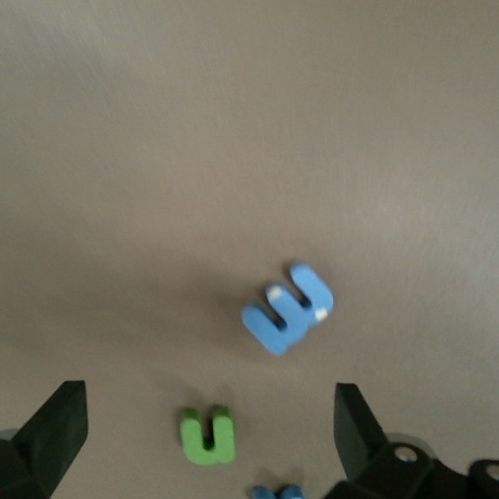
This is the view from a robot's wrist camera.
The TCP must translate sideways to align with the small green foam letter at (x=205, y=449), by 0.4 cm left.
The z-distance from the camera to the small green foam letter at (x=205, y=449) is 19.2 cm.
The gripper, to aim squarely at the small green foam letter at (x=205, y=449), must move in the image down.
